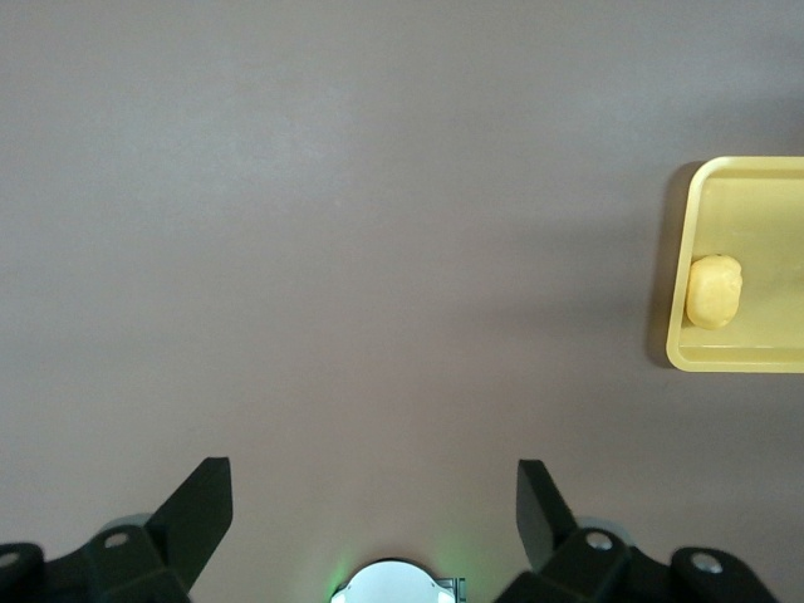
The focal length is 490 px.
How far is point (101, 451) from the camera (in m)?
0.69
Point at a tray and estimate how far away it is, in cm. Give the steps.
Position in the image: (754, 202)
Edges: (734, 157), (734, 371)
Size in pixels = 371 − 157 = 214 px
Physical size ≈ 26.5 cm
Depth = focal length × physical size ÷ size in pixels = 490 × 26.5 ÷ 214 = 60.7 cm
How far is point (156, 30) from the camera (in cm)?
55.9
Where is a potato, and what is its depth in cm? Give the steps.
Position in the image: (714, 290)
Edges: (709, 330), (717, 255)
Size in pixels = √((717 − 709)² + (330 − 255)²) = 75 px
Physical size ≈ 9.1 cm
Depth = focal length × physical size ÷ size in pixels = 490 × 9.1 ÷ 75 = 59.5 cm
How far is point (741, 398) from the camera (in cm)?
63.9
